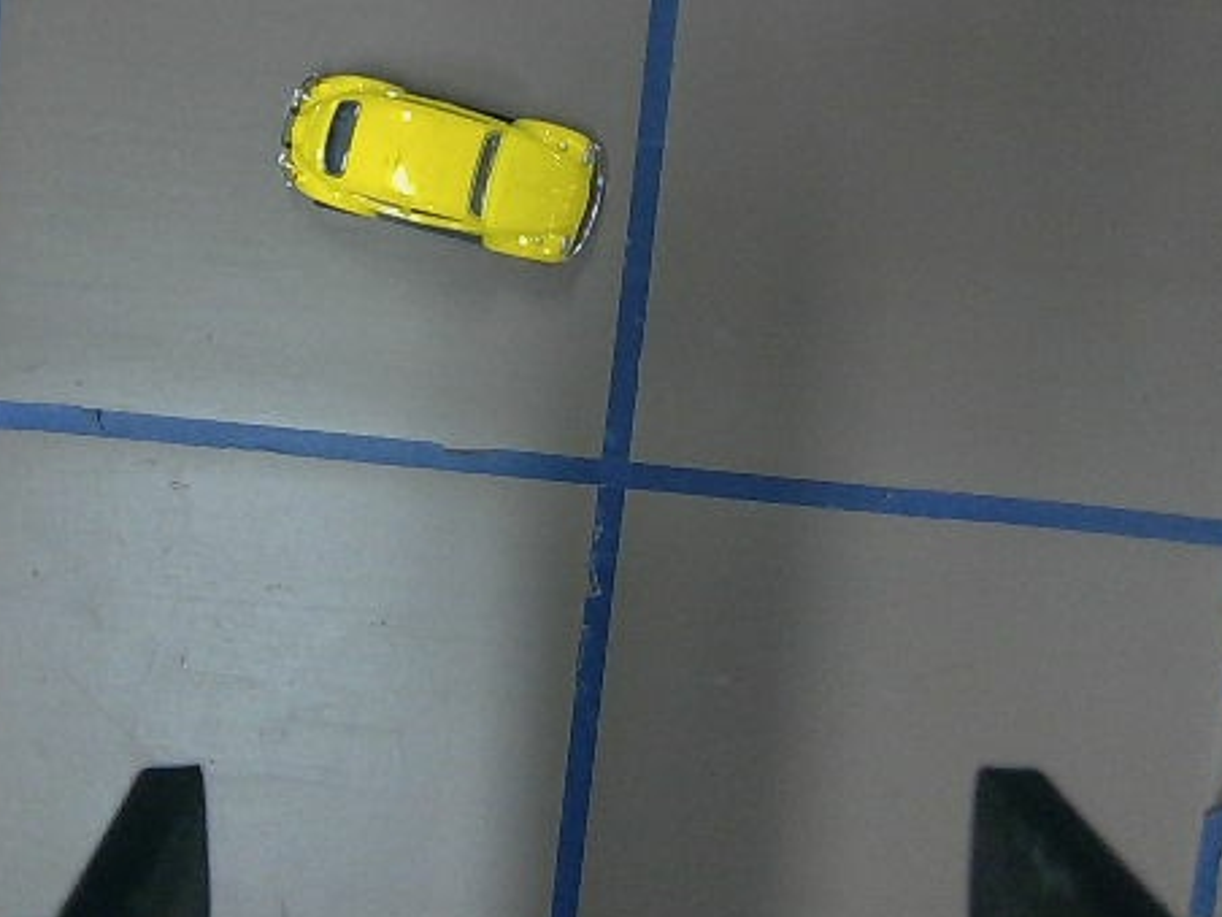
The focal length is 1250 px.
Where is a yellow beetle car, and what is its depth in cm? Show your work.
Pixel: (371, 147)
Edge pixels: (286, 127), (598, 205)
Apparent span = √((598 − 286)² + (205 − 127)²) = 322 px
Physical span ≈ 11.3 cm
Depth = focal length × physical span / apparent span = 1250 × 11.3 / 322 = 43.9 cm
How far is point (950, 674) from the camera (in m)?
0.469
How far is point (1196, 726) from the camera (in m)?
0.471
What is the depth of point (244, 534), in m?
0.465
